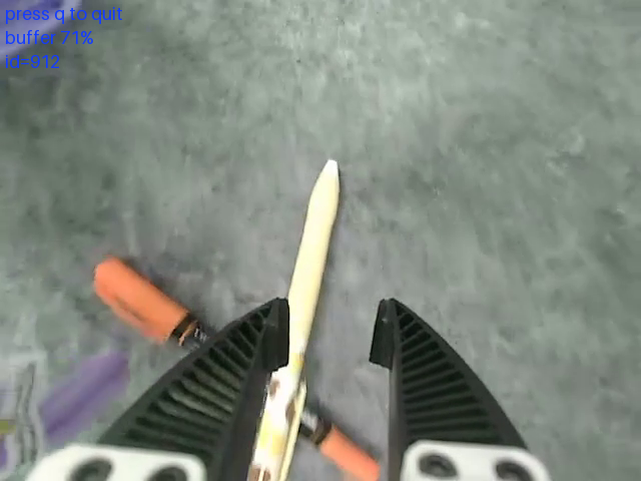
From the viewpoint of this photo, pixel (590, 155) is 6.3 in away.
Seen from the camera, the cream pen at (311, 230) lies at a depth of 6.7 in.
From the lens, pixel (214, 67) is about 6.9 in away.
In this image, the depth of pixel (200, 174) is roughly 7.1 in.
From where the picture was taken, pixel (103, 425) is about 7.7 in away.
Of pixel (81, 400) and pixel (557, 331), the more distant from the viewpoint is pixel (81, 400).
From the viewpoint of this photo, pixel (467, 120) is 6.5 in away.
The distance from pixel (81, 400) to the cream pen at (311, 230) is 5.0 in.
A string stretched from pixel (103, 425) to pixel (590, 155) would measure 8.7 in.
